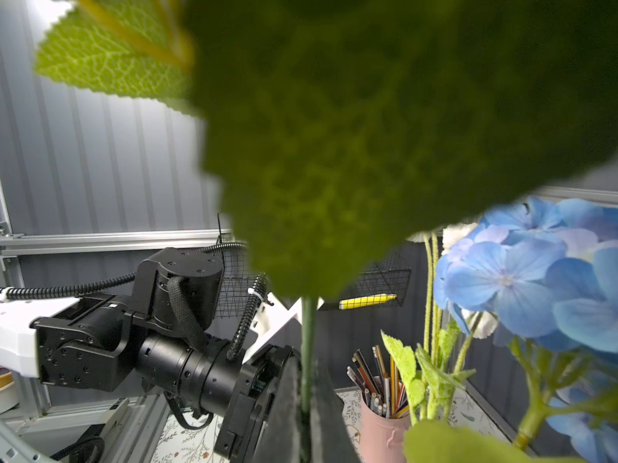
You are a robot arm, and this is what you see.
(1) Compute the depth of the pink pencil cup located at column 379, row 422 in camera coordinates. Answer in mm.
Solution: 458
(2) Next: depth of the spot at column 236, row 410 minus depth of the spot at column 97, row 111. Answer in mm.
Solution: -291
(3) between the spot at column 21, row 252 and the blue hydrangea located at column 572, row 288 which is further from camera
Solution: spot at column 21, row 252
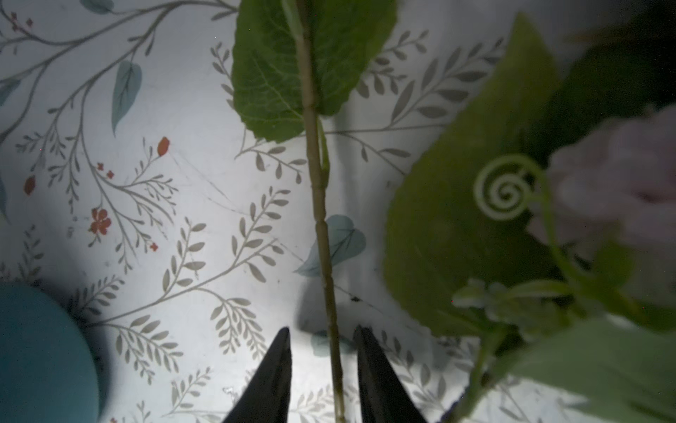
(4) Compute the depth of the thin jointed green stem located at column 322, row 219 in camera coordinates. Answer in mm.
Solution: 94
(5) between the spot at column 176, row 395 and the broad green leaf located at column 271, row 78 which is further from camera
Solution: spot at column 176, row 395
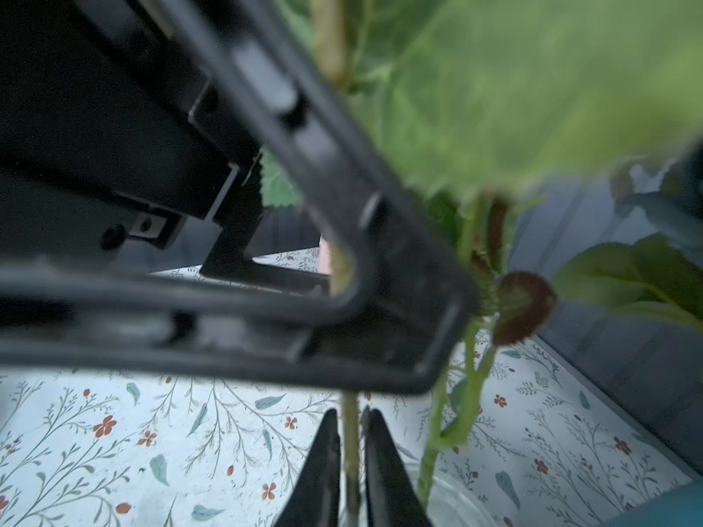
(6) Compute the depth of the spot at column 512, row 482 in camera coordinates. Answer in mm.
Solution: 318
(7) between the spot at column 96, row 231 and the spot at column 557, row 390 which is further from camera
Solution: spot at column 557, row 390
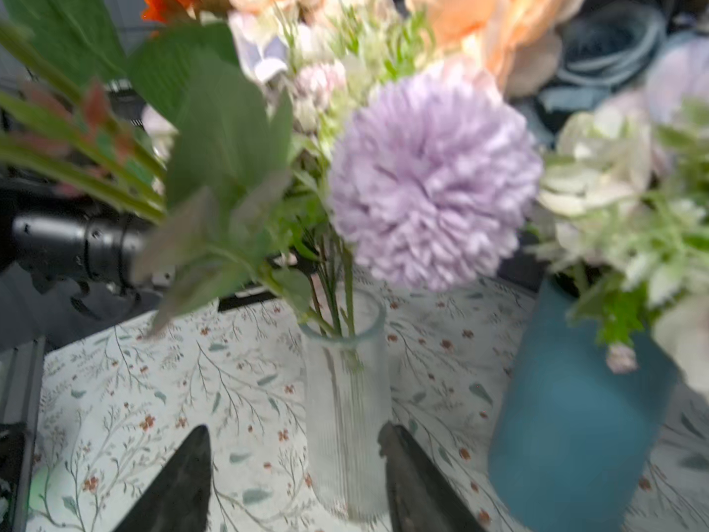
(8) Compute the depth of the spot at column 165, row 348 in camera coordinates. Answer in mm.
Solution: 504
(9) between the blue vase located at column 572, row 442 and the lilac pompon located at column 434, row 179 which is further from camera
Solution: blue vase
